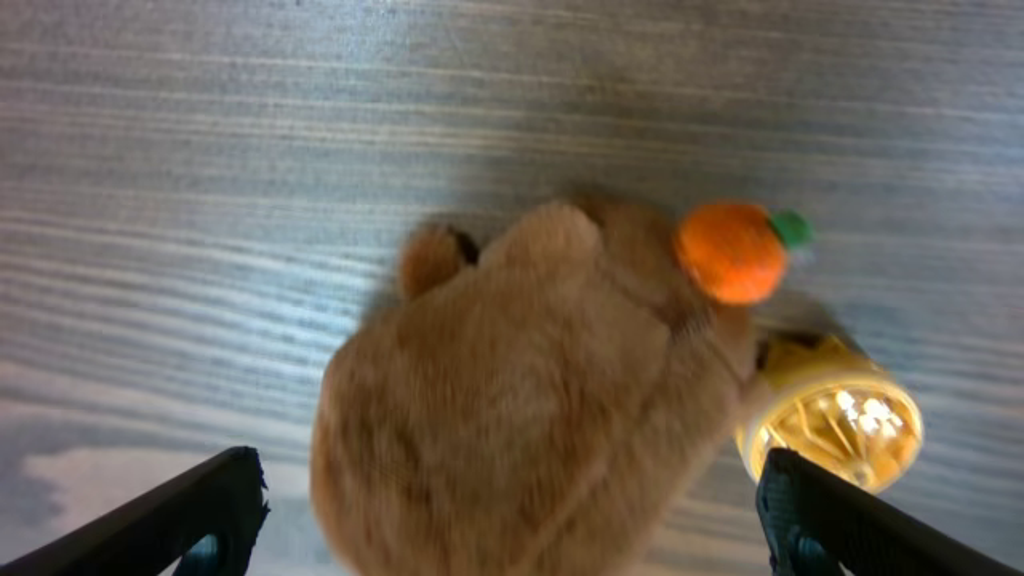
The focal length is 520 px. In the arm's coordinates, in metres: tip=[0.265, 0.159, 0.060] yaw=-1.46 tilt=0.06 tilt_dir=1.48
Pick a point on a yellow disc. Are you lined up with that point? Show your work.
Yellow disc: at (840, 415)
Going straight down, the gripper lands at: (507, 473)
Gap right in the image ≈ 0.093 m
Gap up in the image ≈ -0.025 m, after correcting for the viewing angle (in raw pixels, the point is above the landing spot)
Image right, in the arm's axes = (cos(yaw), sin(yaw)) = (cos(-1.46), sin(-1.46)) = (0.111, -0.994)
Image up, in the arm's axes = (-sin(yaw), cos(yaw)) = (0.994, 0.111)
Move = gap right * image right + gap up * image up = 0.093 * (0.111, -0.994) + (-0.025) * (0.994, 0.111) = (-0.015, -0.095) m
New position = tip + move = (0.265, 0.159) + (-0.015, -0.095) = (0.250, 0.064) m
Distance to move = sqrt((-0.015)^2 + (-0.095)^2) = 0.096 m
Lined up (within 0.02 m)? 0.096 >= 0.02, so no
